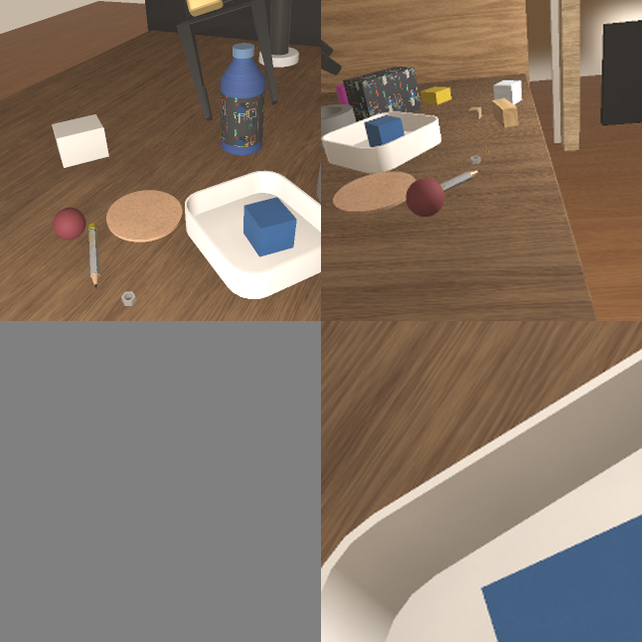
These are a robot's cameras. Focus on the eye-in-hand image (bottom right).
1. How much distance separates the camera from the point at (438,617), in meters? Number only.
0.286
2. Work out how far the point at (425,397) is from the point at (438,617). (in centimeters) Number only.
7.6
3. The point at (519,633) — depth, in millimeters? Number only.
226
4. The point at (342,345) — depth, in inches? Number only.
13.9
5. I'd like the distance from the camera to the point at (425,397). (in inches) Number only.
12.9
